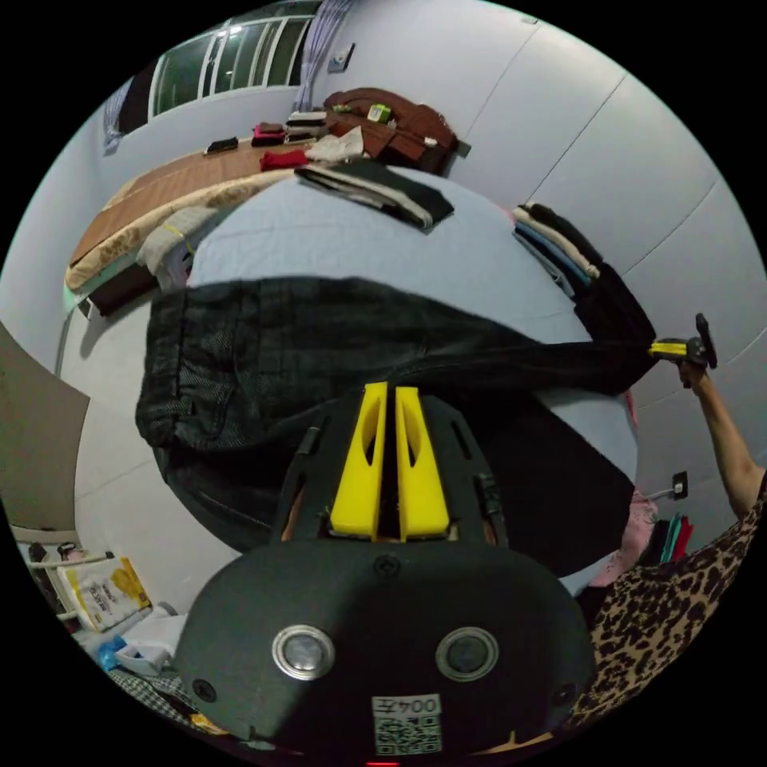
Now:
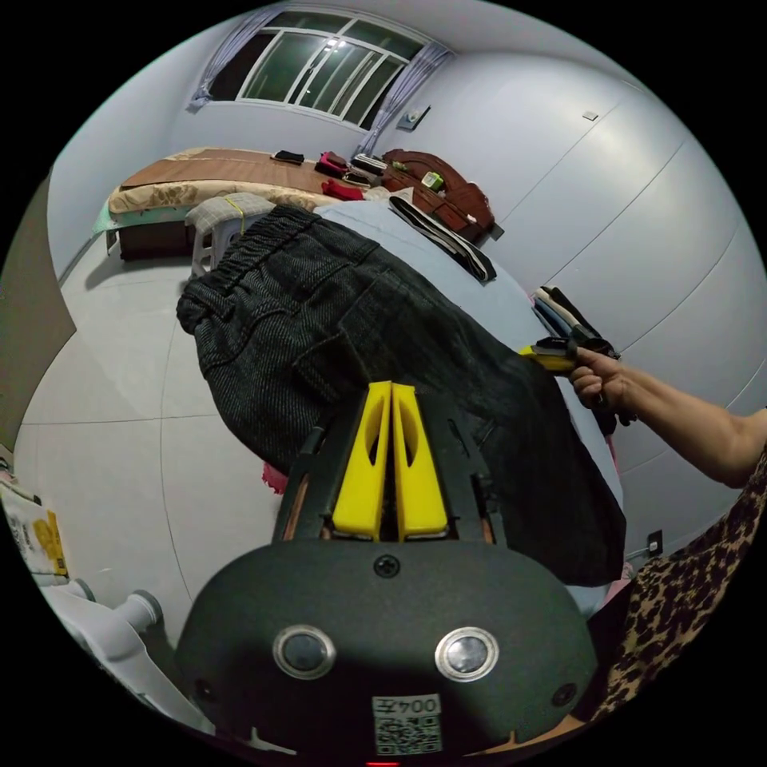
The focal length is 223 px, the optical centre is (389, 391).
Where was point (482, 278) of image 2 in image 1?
[422, 226]
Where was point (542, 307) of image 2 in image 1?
[525, 231]
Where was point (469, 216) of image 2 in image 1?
[427, 139]
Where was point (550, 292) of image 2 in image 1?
[530, 210]
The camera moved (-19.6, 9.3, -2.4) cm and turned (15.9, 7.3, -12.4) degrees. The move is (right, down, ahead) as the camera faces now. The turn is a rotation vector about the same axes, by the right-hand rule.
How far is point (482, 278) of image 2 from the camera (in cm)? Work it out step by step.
In image 1: (422, 226)
Lens distortion: too large to triangulate
Depth by eye ≈ 60.4 cm
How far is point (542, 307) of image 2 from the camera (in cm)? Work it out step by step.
In image 1: (525, 231)
Lens distortion: too large to triangulate
Depth by eye ≈ 88.0 cm
